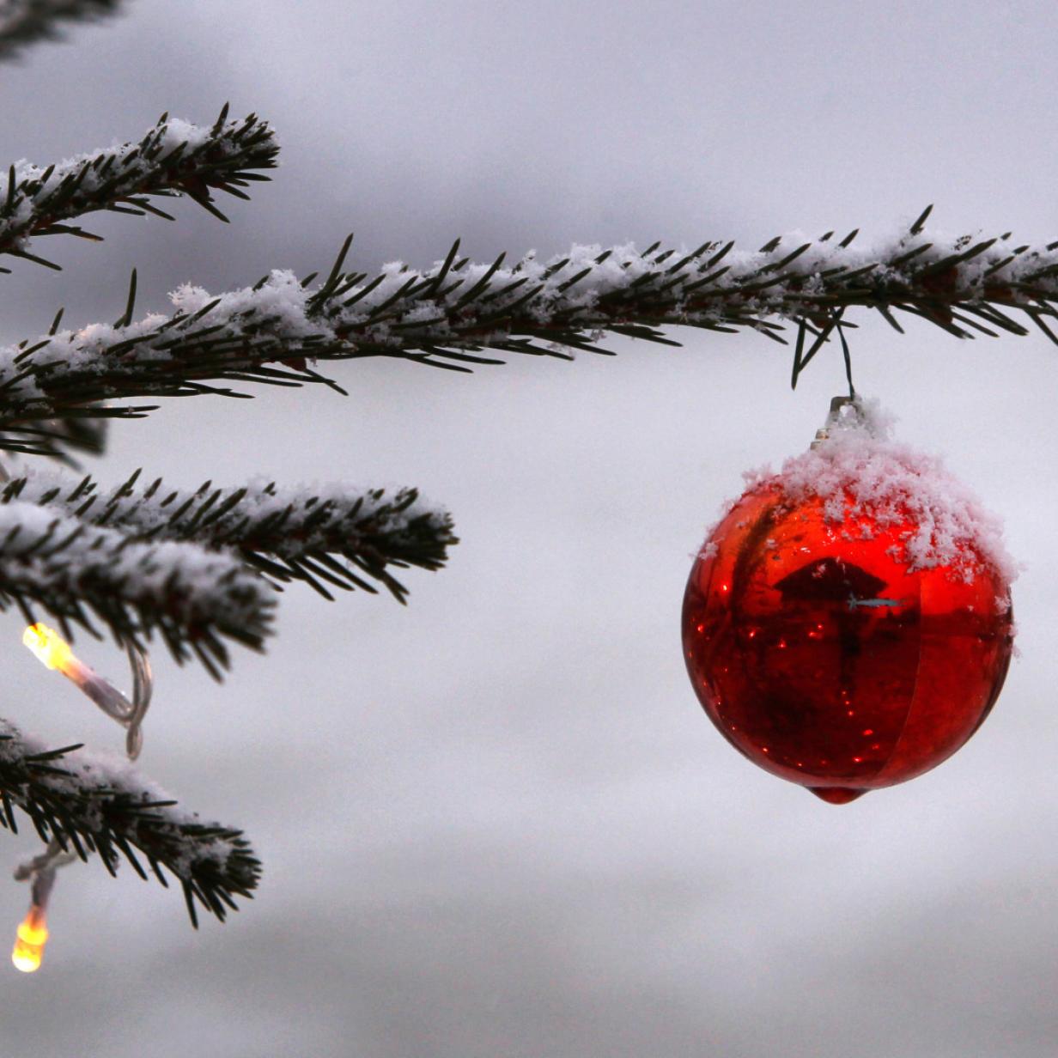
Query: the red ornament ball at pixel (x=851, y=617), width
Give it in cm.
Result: 6.2 cm wide.
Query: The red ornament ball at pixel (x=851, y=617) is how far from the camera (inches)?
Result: I'd estimate 11.8 in.
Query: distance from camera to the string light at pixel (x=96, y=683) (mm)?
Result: Estimated at 342 mm.
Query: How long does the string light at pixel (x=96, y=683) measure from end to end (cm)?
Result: 2.9 cm end to end.
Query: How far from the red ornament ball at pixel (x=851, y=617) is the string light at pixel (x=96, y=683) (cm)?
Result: 14.9 cm or so.
